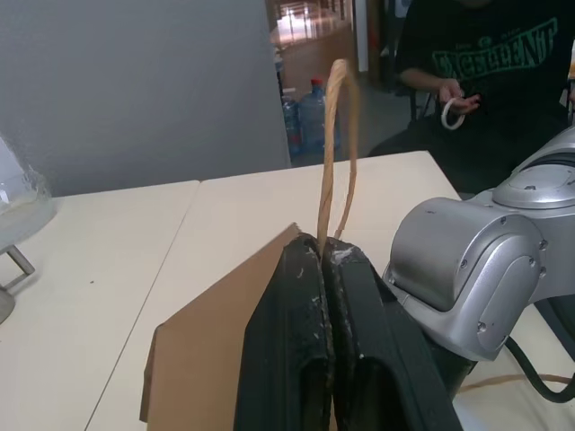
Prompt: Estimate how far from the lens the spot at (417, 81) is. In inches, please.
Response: 41.3

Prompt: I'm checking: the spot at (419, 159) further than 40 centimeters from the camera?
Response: yes

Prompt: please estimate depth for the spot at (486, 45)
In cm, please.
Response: 91.2

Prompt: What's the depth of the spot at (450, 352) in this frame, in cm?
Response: 15.9

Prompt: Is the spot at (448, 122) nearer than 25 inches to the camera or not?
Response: no

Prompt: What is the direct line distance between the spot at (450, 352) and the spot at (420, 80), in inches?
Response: 41.3

